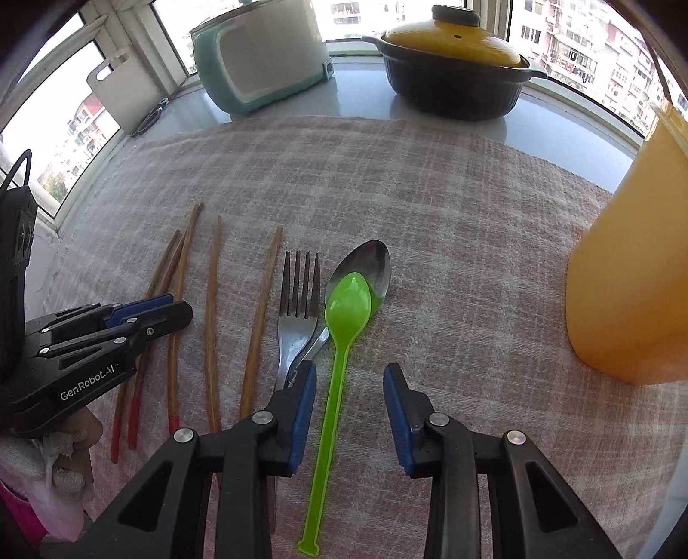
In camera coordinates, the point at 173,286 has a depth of 17.9 cm.
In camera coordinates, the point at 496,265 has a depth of 14.7 cm.
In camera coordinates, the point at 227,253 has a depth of 18.0 cm.
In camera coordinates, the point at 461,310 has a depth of 14.1 cm.
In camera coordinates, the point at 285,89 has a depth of 24.8 cm.
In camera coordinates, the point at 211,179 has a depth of 21.8 cm.
